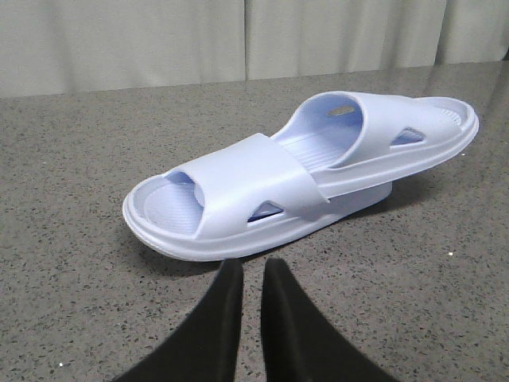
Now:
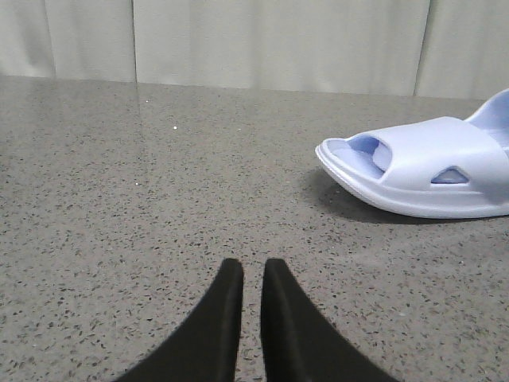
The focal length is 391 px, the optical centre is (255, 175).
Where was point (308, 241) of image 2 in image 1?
[123, 327]
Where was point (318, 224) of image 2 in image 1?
[136, 295]
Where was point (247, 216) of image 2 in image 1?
[47, 308]
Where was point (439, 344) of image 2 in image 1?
out of view
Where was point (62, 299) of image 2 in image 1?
out of view
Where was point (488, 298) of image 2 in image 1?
hidden
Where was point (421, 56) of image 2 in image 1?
[245, 38]
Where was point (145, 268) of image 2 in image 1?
out of view
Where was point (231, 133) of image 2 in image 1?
[32, 171]
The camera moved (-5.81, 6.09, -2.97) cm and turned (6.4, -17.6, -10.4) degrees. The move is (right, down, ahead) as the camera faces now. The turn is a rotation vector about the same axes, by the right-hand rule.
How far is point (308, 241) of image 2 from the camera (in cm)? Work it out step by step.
Match in image 1: (123, 327)
Lens distortion: small
With the camera's turn undone = (123, 327) rotated by (-6.4, 17.6, 10.4) degrees = (216, 352)
Shift in y = 352 - 241 = 111 px
Pixels from centre = 352 - 175 = 177 px
Depth = (focal length * move down - pixels from centre * move ahead) / shift = (391 * 6.09 - 177 * (-2.97)) / 111 = (2381.19 - (-525.69)) / 111 = 2906.88 / 111 = 26.2 cm
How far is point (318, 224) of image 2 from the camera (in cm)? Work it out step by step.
Match in image 1: (136, 295)
Lens distortion: small
With the camera's turn undone = (136, 295) rotated by (-6.4, 17.6, 10.4) degrees = (234, 324)
Shift in y = 324 - 224 = 100 px
Pixels from centre = 324 - 175 = 149 px
Depth = (focal length * move down - pixels from centre * move ahead) / shift = (391 * 6.09 - 149 * (-2.97)) / 100 = (2381.19 - (-442.53)) / 100 = 2823.72 / 100 = 28.2 cm
